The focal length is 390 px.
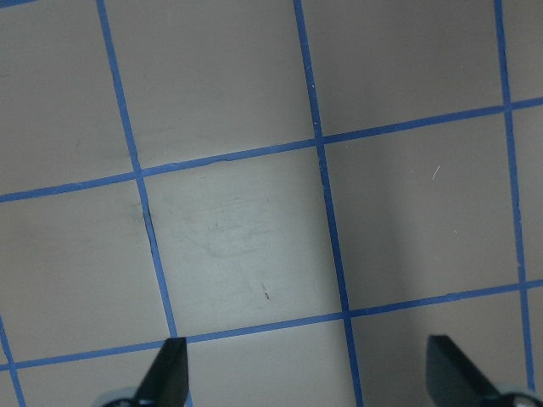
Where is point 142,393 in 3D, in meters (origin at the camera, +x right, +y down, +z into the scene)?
(-0.037, 0.054, 0.111)

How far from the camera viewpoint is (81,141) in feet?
1.68

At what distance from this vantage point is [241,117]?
50.4cm

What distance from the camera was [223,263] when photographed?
1.744 ft

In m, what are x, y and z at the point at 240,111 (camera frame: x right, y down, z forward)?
(-0.044, -0.117, 0.503)

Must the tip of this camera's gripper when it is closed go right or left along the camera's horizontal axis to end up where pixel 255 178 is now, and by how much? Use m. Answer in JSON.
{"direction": "left", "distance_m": 0.037}

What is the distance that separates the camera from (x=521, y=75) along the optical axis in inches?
19.30

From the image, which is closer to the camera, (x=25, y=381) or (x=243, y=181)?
(x=243, y=181)

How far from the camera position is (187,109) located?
50.4 centimetres

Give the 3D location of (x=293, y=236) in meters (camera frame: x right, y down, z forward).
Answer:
(0.025, 0.045, 0.525)

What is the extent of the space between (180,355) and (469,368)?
0.09 meters

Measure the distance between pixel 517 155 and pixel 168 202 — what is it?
0.46 m

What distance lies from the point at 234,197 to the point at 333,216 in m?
0.13

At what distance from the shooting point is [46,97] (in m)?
0.51

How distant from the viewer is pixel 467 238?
1.708ft

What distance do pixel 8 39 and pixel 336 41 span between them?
41.5 centimetres

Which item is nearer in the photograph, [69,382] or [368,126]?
[368,126]

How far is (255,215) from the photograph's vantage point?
0.52m

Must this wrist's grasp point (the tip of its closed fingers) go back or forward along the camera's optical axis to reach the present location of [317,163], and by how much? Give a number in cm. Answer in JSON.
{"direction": "forward", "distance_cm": 35.0}

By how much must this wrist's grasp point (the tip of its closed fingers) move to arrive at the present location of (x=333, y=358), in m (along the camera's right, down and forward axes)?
(0.069, 0.159, 0.387)

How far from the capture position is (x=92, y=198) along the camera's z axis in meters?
0.52

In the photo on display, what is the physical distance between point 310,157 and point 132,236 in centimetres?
26.0

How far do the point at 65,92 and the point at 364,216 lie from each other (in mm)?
419

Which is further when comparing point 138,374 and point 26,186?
point 138,374

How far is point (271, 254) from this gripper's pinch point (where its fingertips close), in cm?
36.9
